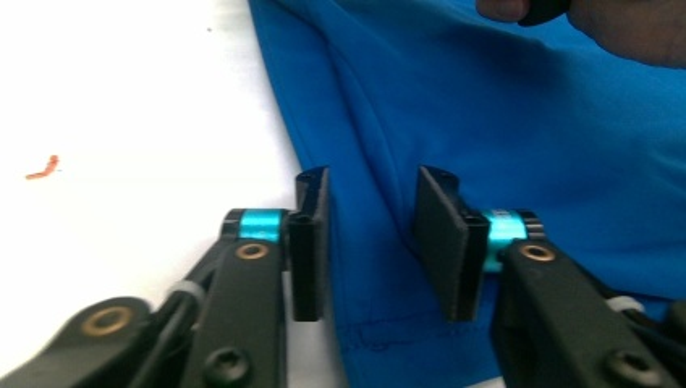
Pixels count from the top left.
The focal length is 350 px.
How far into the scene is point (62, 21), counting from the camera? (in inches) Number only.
6.4
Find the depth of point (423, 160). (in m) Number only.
0.116
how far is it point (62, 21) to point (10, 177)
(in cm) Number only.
9.3
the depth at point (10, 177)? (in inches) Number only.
4.4
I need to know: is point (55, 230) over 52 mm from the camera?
Yes.
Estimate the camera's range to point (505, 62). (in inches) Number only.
6.5
